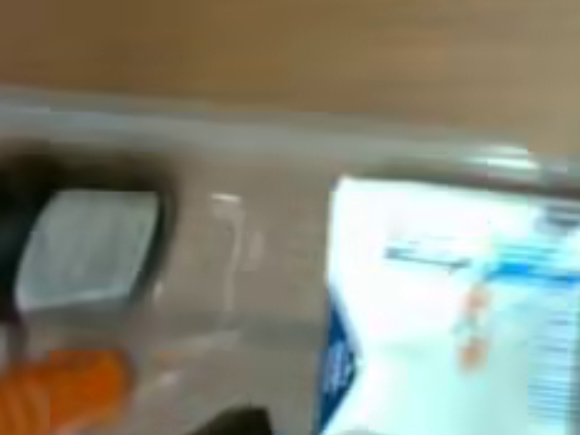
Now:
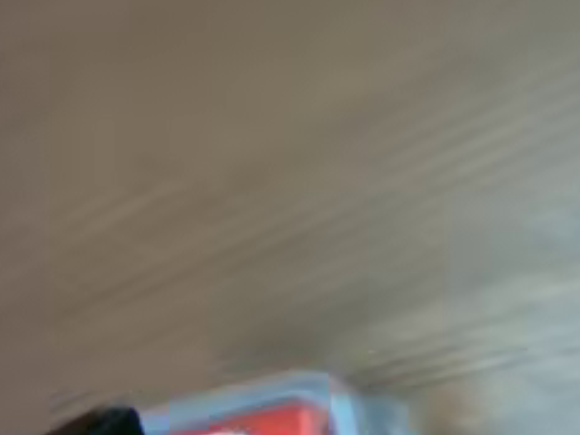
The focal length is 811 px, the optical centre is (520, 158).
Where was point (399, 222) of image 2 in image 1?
out of view
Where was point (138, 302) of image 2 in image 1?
out of view
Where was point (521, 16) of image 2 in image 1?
out of view
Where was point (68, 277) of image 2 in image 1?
out of view
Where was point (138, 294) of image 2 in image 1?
out of view
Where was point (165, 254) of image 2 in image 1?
out of view
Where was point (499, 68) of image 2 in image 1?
out of view
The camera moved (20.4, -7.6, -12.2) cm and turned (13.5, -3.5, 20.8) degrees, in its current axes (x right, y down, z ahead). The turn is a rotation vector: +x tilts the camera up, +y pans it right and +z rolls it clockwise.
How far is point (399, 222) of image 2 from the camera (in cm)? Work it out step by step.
Same point in image 1: out of view, so can't triangulate
Depth by eye ≈ 39.0 cm
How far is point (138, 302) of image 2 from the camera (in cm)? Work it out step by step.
Same point in image 1: out of view, so can't triangulate
Depth by eye ≈ 40.7 cm
